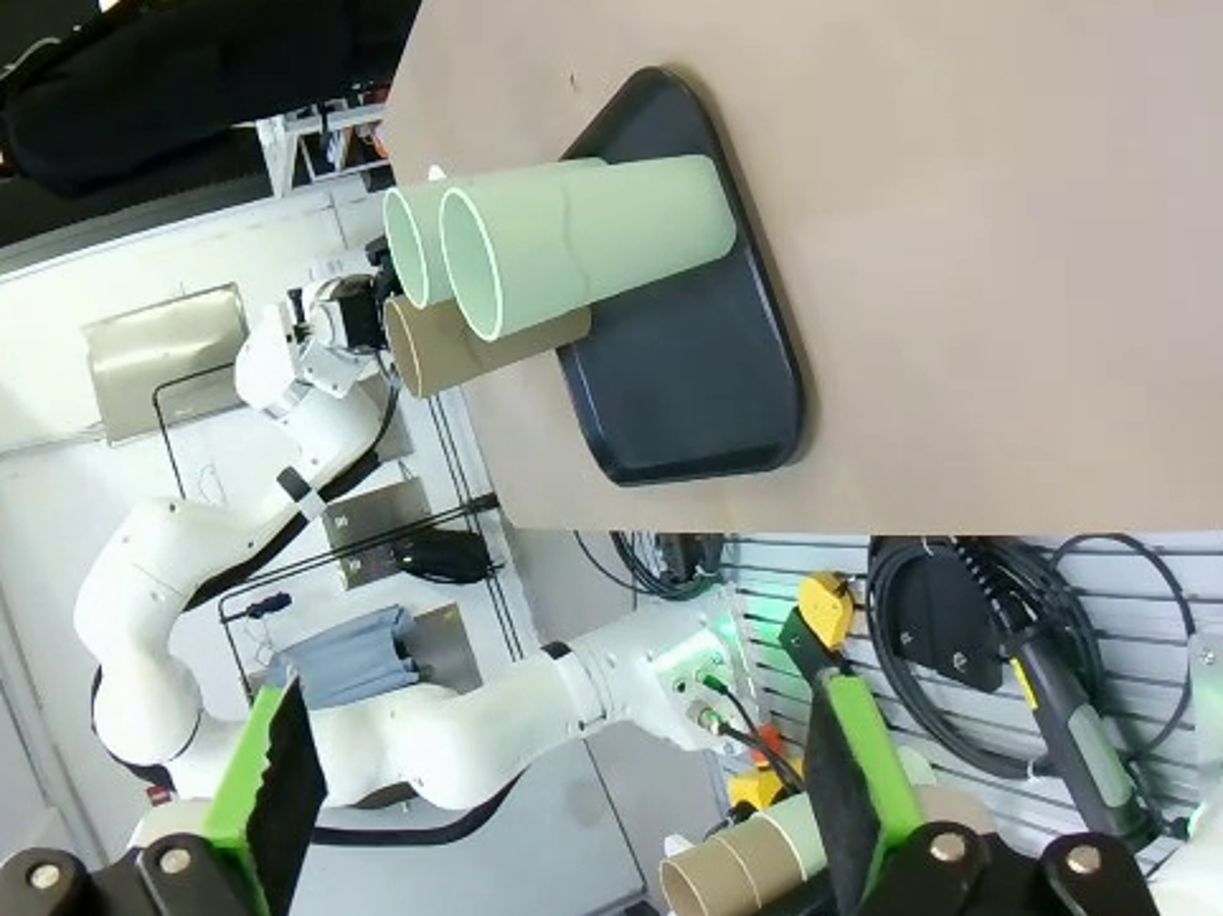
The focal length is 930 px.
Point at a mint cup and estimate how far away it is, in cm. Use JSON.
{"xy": [534, 244], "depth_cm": 46.9}
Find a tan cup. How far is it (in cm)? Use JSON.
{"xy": [440, 356], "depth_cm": 70.5}
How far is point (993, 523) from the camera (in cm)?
40.5
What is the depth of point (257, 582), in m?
3.93
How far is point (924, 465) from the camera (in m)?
0.44
